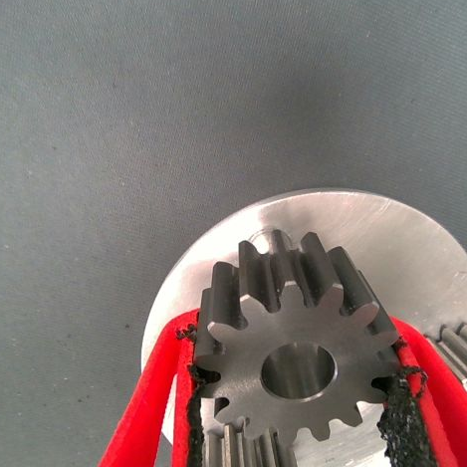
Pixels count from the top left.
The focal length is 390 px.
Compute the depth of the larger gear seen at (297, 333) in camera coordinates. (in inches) ~3.0 in.
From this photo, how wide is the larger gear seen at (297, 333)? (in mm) ~40 mm.
